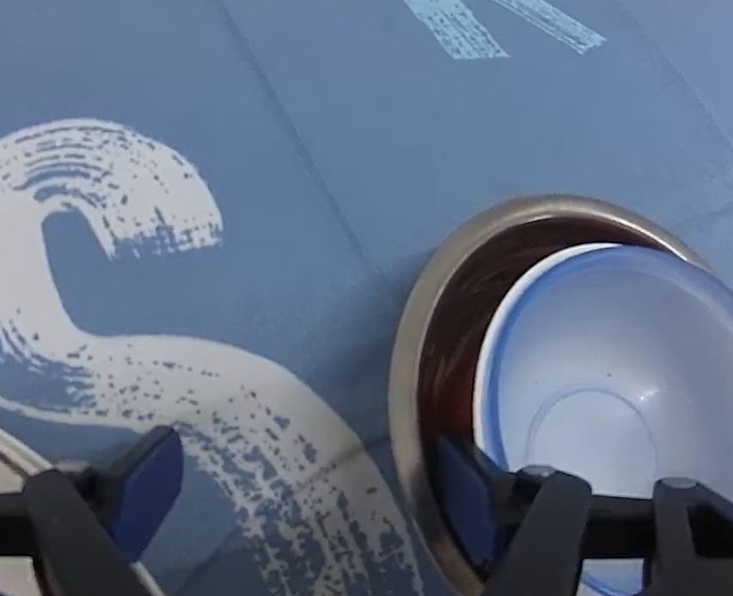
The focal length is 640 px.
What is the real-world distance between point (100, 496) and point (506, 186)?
20.1cm

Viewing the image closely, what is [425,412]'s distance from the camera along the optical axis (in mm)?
149

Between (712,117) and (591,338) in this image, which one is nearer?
(591,338)

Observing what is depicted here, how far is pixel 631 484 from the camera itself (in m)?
0.18

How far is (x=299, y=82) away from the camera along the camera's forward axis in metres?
0.25

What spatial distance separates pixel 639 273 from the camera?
174mm

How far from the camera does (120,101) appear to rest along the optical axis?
222 mm

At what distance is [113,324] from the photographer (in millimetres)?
185

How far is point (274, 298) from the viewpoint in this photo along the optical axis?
0.20 m

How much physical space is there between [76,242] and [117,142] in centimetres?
4.3

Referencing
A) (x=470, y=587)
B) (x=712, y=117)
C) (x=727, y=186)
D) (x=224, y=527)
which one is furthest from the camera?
(x=712, y=117)

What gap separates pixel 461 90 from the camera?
27.3cm

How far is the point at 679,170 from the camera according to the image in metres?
0.29

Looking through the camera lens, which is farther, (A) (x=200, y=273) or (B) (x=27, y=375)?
(A) (x=200, y=273)

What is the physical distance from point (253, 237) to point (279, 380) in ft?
0.17

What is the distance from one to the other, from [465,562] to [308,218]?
0.426 feet

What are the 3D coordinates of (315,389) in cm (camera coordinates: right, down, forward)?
(-1.5, 2.8, 19.5)

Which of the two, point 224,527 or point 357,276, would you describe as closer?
point 224,527

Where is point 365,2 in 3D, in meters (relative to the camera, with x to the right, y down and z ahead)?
(0.001, -0.141, 0.284)

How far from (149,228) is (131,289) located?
0.076ft

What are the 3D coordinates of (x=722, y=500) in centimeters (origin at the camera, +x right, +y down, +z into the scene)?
(5.7, 3.2, 8.7)

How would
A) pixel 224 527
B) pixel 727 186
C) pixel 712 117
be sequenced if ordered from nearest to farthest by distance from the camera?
1. pixel 224 527
2. pixel 727 186
3. pixel 712 117

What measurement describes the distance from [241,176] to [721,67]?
0.34m
